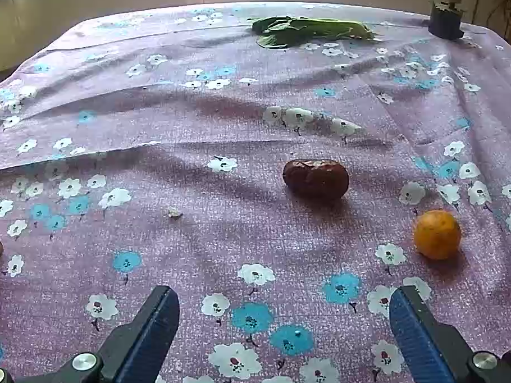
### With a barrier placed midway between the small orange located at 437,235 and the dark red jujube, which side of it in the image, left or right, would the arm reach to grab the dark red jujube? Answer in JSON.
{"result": "left"}

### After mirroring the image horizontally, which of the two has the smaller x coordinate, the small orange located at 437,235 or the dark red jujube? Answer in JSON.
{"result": "the small orange"}

